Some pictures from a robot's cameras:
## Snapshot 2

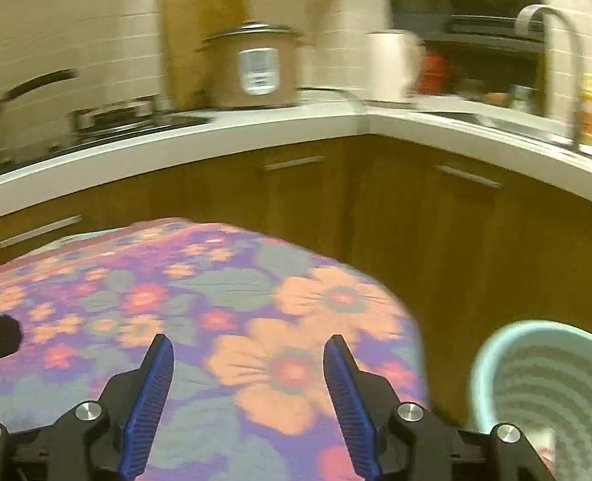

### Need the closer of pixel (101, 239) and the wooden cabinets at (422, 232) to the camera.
pixel (101, 239)

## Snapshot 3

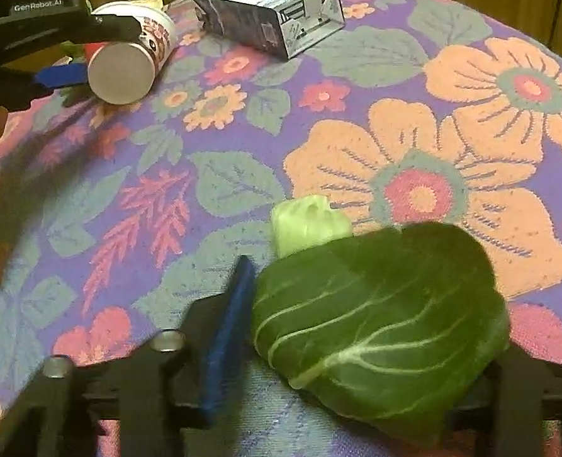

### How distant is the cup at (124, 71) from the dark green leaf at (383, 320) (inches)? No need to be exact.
9

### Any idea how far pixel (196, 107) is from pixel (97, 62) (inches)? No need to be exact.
3

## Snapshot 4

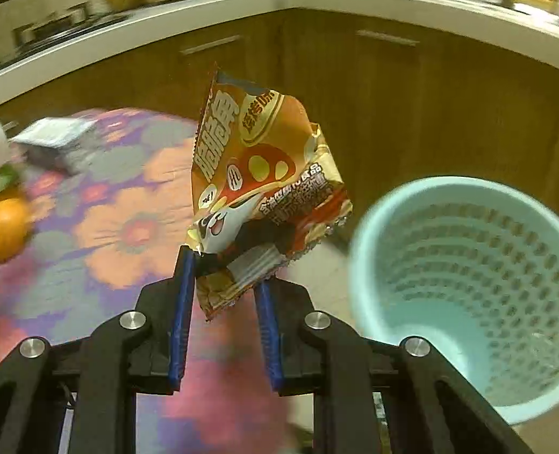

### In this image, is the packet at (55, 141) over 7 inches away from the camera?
yep

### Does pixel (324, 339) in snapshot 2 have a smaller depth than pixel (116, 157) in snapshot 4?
yep

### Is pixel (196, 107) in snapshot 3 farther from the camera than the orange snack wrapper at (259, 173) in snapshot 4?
yep

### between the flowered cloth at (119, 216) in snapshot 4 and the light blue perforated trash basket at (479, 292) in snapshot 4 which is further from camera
light blue perforated trash basket

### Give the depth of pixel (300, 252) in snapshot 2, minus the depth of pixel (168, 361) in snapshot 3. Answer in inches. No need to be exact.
12

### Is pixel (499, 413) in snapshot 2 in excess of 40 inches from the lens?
nope

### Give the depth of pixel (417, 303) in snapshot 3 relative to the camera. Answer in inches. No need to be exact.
3

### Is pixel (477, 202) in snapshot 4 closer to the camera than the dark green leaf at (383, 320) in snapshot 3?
nope

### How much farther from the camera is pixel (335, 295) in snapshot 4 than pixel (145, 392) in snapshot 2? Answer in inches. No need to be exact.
38

